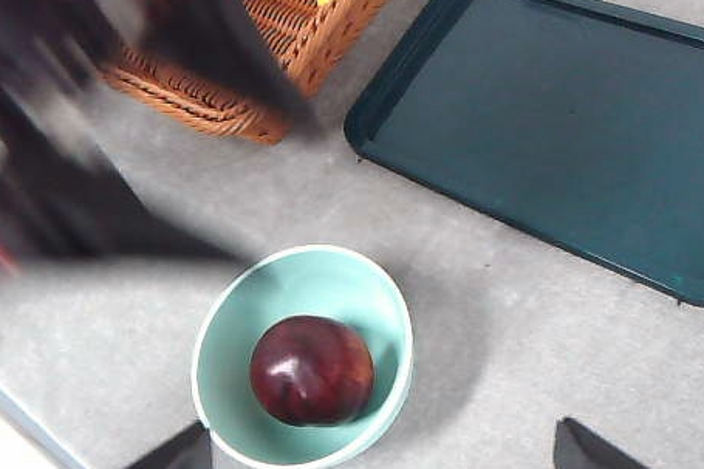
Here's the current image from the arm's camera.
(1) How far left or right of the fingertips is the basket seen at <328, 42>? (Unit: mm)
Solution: 35 mm to the left to line up with the basket seen at <328, 42>.
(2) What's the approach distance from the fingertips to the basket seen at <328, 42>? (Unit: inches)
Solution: Roughly 15.3 in ahead of the tips.
